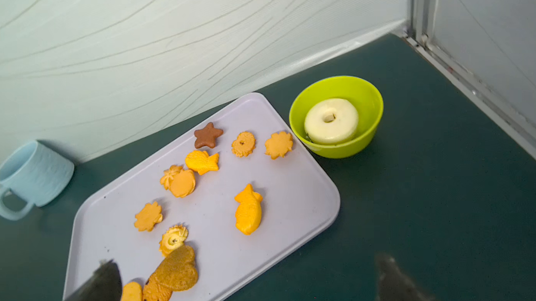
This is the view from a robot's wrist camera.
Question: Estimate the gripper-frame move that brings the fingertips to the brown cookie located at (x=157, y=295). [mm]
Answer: 111 mm to the left; 220 mm down; 135 mm forward

